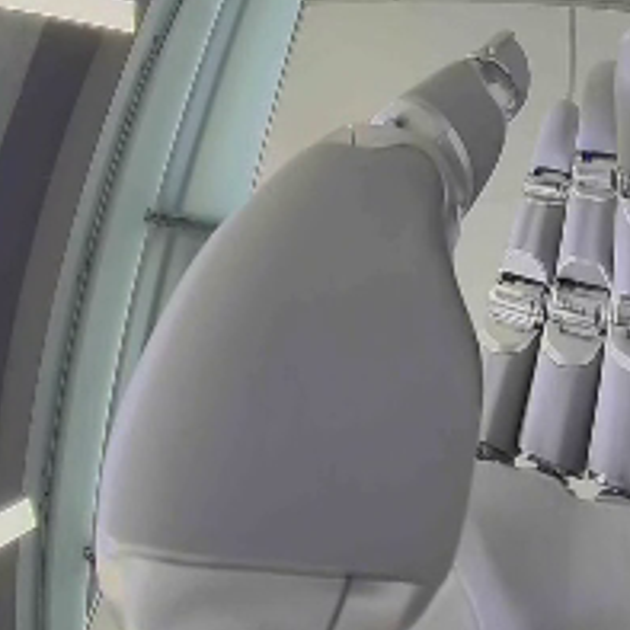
Which is at a greater distance from the camera, point column 62, row 155 or point column 164, row 209? Answer: point column 164, row 209
Which is at a greater distance from the camera, point column 94, row 442 or point column 305, row 4? Answer: point column 94, row 442
So how far away from us is point column 142, row 75 in this picture (feet)? Number only. Answer: 5.9
Camera-to-point column 183, row 142 range (feet)? Number only. Answer: 6.6
Tell me the distance from the viewpoint to point column 103, row 417. [feet] Number only. Answer: 6.7
